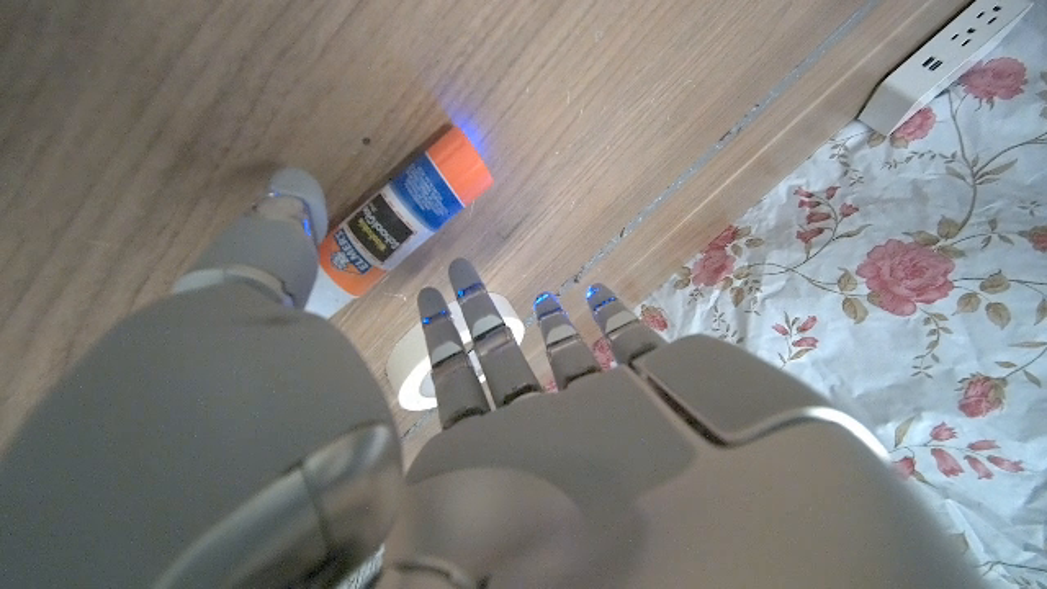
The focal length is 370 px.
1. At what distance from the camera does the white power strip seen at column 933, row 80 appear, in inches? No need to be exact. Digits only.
17
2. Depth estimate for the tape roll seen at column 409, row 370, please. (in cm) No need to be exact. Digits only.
25
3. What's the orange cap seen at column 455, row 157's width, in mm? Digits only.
17
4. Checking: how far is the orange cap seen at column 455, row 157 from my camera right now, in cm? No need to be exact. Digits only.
15
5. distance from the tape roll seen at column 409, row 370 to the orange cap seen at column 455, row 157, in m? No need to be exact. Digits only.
0.15
